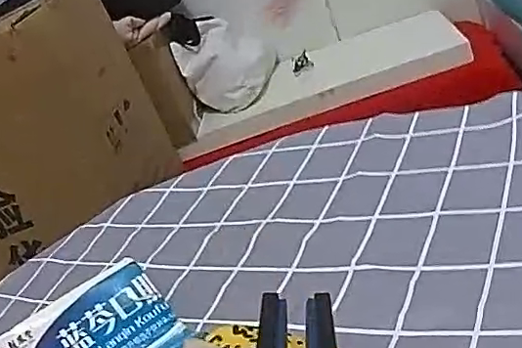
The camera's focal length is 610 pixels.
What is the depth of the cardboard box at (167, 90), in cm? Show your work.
Physical span: about 25.3 cm
Endpoints: (145, 39), (190, 142)
Span in pixels = sqrt((190 - 145)^2 + (142 - 39)^2) = 112 px
Distance from the camera = focal length * physical span / span in pixels = 610 * 25.3 / 112 = 137.8 cm
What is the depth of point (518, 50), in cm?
128.5
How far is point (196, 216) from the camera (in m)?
0.382
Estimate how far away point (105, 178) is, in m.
0.951
